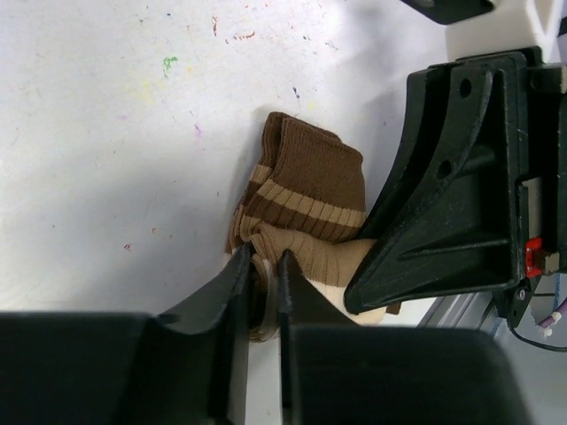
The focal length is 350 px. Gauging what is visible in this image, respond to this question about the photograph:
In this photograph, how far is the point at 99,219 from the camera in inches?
5.11

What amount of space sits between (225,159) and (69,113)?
0.209 ft

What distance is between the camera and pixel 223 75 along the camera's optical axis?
16.2 cm

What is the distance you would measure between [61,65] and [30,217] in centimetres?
5.5

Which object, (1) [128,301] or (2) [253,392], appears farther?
(2) [253,392]

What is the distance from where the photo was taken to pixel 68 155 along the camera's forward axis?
0.408 feet

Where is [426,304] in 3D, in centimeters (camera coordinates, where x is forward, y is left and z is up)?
(25.5, -10.7, -6.6)

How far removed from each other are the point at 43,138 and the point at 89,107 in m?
0.019

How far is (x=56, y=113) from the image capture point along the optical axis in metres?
0.122

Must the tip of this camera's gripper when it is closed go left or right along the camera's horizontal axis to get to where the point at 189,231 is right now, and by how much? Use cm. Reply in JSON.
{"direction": "left", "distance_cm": 3.4}

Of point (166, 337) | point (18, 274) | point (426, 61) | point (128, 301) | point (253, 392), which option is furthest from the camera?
point (426, 61)

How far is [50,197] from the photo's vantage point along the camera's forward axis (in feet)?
0.395

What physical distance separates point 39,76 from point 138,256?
0.073 metres

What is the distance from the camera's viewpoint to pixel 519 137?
0.135 metres

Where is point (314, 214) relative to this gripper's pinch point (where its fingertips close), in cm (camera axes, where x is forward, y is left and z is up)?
(2.0, -2.2, 1.8)

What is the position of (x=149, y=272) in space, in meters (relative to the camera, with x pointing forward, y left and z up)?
(0.140, 0.054, -0.023)

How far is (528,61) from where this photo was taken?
0.133m

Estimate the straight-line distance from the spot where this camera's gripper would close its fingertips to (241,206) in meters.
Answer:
0.027

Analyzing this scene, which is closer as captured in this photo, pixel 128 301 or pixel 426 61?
pixel 128 301

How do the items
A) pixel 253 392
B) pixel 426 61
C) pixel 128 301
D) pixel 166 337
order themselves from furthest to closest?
pixel 426 61
pixel 253 392
pixel 128 301
pixel 166 337

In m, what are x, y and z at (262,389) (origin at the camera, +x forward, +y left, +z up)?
(0.169, 0.010, -0.086)

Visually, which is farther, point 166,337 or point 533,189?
point 533,189

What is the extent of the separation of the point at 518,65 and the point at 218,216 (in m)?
0.133

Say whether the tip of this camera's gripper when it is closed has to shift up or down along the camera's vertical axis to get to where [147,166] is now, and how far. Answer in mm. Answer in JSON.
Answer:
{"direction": "up", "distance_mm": 38}

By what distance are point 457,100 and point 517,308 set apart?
26.8 cm

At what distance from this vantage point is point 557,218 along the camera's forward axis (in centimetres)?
14.5

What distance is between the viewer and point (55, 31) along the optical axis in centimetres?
12.3
